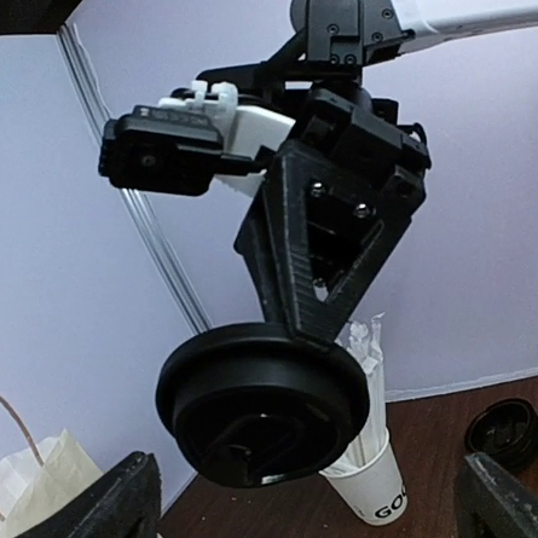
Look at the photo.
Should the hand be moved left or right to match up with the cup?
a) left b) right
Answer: b
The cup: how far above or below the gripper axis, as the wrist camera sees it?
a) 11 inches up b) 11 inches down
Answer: b
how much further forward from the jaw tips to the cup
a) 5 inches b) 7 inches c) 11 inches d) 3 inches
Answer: b
